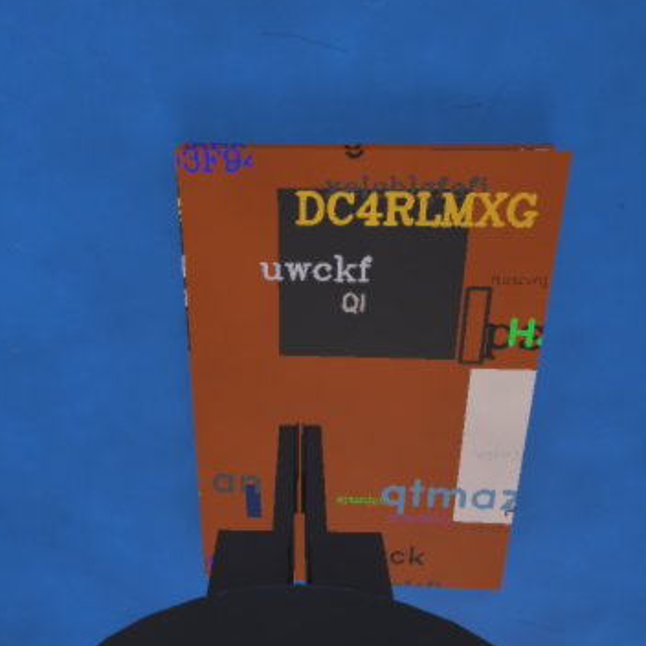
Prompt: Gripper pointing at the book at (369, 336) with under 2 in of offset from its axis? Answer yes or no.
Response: yes

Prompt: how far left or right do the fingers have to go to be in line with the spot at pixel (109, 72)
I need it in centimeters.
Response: 6.6 cm left

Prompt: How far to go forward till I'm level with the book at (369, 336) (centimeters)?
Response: 4.9 cm

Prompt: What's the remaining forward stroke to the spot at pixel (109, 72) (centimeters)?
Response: 6.4 cm

